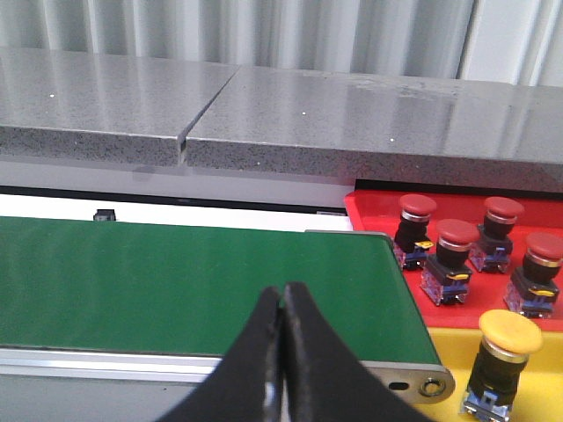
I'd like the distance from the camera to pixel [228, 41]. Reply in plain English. The distance from the camera to pixel [228, 41] is 1.114 m.
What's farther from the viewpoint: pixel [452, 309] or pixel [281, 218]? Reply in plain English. Given pixel [452, 309] and pixel [281, 218], the farther one from the lens is pixel [281, 218].
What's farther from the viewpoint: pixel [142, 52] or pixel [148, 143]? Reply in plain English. In terms of distance to the camera, between pixel [142, 52] and pixel [148, 143] the larger belongs to pixel [142, 52].
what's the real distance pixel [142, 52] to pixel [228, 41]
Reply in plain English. The vector from pixel [142, 52] to pixel [228, 41] has a length of 0.220 m.
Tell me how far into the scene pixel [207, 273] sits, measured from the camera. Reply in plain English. Seen from the camera, pixel [207, 273] lies at a depth of 0.322 m.
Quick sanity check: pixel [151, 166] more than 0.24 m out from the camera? yes
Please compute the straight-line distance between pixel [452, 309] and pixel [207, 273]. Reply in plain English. The real-world distance between pixel [452, 309] and pixel [207, 273] is approximately 0.236 m.
